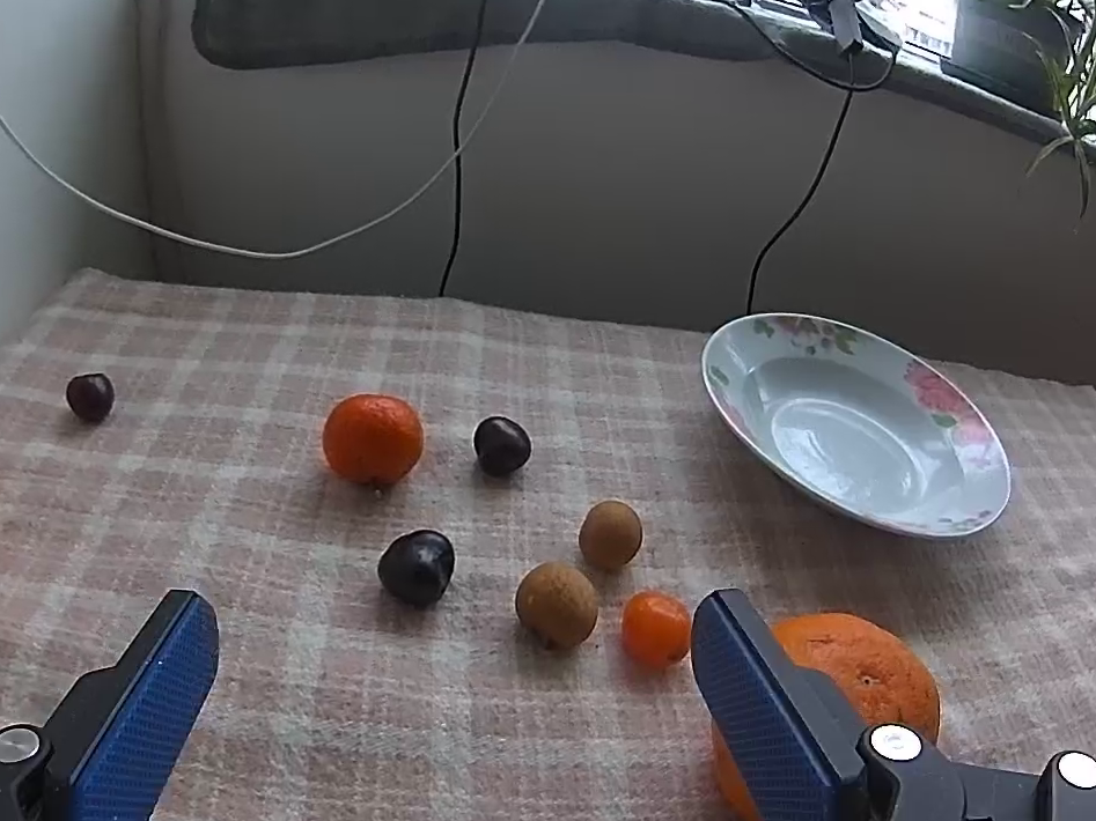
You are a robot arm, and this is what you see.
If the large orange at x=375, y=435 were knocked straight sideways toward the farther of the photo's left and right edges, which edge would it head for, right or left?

Right

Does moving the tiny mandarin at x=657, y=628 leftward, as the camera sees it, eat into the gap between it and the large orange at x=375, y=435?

Yes

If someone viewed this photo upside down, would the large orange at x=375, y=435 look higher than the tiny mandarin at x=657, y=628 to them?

No

